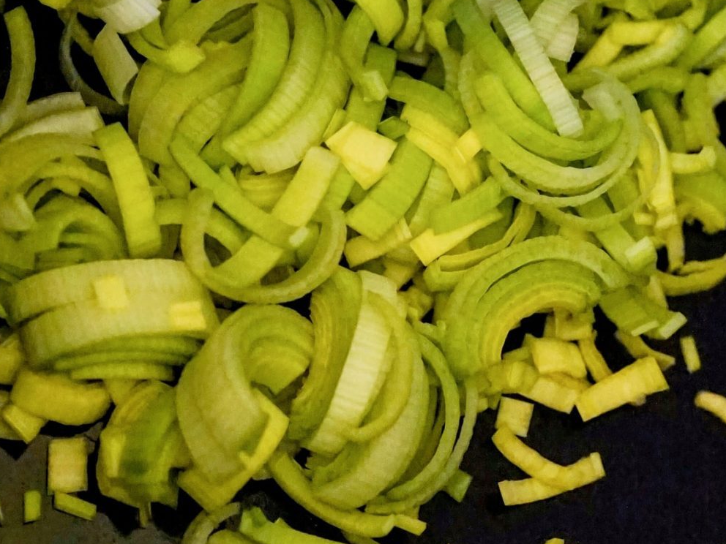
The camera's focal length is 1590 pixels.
How wide should I open the fingers to get around the white leek slice at pixel (355, 381)?
roughly 0.8 cm

The curved leek strip at pixel (130, 278): how long?
roughly 3.8 cm

Compute the norm of the vector from the white leek slice at pixel (355, 381) to the curved leek strip at pixel (130, 278).
roughly 5.1 cm

